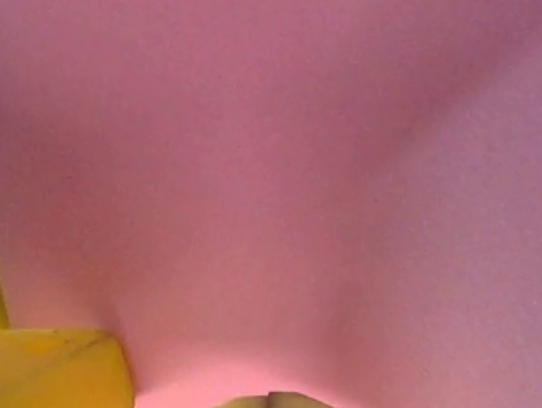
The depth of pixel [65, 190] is 0.123 m.
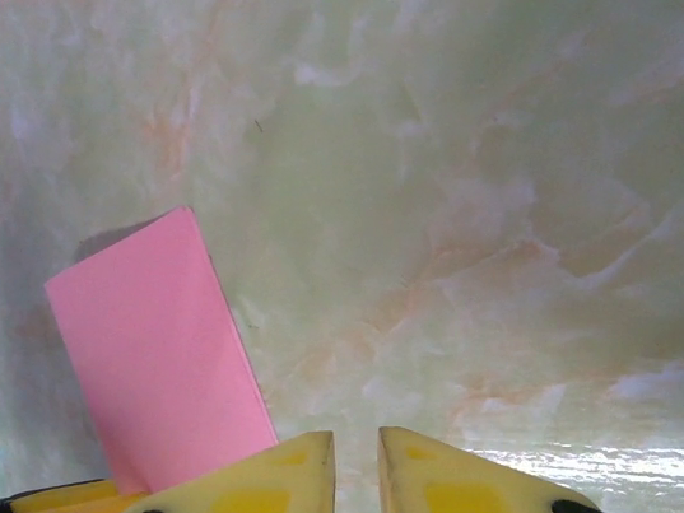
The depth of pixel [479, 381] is 0.122 m.
